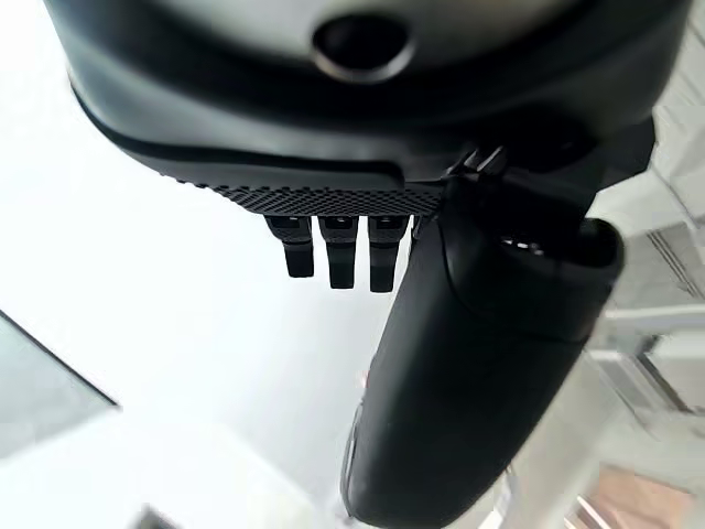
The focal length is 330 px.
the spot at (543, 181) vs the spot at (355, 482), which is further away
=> I'd go with the spot at (355, 482).
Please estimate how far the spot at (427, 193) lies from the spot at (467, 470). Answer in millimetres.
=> About 62 millimeters.
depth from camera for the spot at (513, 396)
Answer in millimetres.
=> The spot at (513, 396) sits about 65 millimeters away.
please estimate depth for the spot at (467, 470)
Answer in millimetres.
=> It's roughly 75 millimeters from the lens.
